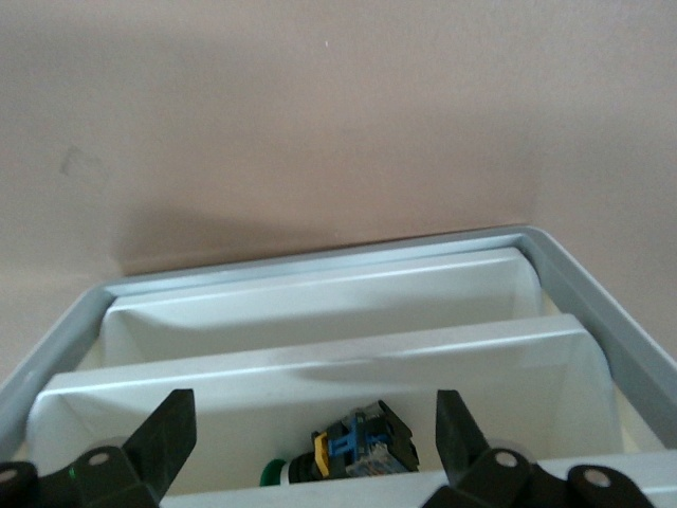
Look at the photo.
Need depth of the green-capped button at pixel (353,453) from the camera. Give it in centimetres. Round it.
19 centimetres.
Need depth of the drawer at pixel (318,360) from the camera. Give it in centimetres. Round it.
18 centimetres.
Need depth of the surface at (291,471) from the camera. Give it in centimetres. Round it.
21 centimetres.
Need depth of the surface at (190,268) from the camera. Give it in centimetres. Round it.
27 centimetres.
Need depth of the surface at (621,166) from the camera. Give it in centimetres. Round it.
23 centimetres.
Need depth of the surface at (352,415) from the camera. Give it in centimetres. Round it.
21 centimetres.
